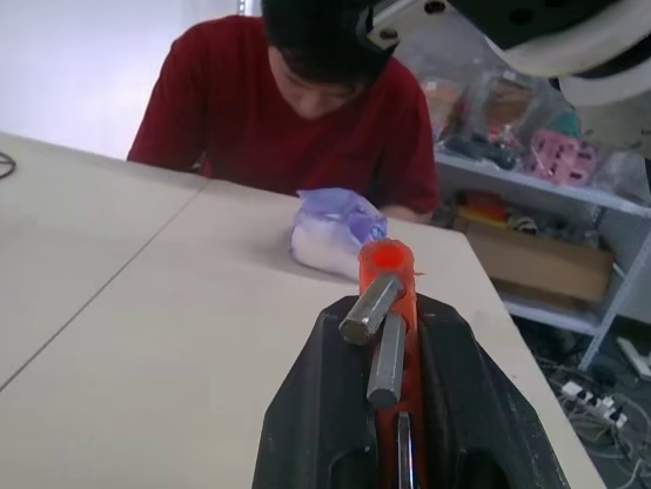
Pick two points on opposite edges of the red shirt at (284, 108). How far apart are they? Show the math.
Real size ~ 50.0 cm
Edges: (157, 81), (432, 140)
Apparent size = sqrt((432 - 157)**2 + (140 - 81)**2) = 281 px
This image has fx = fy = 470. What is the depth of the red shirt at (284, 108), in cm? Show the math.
Distance from the camera = focal length * real size / apparent size = 470 * 50.0 / 281 = 83.6 cm
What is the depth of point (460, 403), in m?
0.062
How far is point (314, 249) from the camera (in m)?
0.484
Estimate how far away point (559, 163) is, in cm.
146.1
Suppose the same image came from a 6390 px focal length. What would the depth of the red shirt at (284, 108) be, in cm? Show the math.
Distance from the camera = focal length * real size / apparent size = 6390 * 50.0 / 281 = 1137.0 cm
